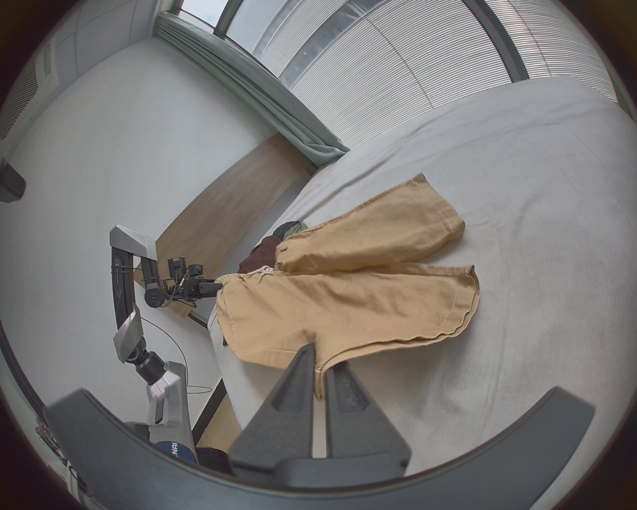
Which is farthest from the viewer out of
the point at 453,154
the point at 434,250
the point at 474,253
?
the point at 453,154

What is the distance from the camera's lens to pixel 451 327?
13.1cm

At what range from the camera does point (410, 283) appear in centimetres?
19.9

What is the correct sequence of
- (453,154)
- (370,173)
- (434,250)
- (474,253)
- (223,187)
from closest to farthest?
1. (474,253)
2. (434,250)
3. (453,154)
4. (370,173)
5. (223,187)

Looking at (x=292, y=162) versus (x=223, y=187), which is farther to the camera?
(x=292, y=162)

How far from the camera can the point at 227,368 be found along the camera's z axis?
0.399 m

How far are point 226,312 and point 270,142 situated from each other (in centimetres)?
135.2

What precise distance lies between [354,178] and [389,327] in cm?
58.7

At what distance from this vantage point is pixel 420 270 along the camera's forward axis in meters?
0.217

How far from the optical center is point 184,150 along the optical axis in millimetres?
845

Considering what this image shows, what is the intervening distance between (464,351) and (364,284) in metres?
0.156

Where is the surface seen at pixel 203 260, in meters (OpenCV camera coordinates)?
(-0.656, 0.027, 0.885)

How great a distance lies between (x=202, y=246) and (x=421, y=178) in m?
1.067

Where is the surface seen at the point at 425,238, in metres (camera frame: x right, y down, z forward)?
(0.152, -0.024, 0.217)

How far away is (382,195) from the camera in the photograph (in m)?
0.398

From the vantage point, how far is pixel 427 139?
45.3 cm

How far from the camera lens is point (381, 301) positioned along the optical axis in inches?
8.08

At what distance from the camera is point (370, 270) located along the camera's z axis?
0.912 feet

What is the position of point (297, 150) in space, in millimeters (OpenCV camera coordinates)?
(-168, -889, 1323)

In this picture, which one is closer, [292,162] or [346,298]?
[346,298]

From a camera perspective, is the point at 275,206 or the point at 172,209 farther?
the point at 275,206

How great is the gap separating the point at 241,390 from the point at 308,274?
0.997ft

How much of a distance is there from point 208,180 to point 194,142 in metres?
0.316
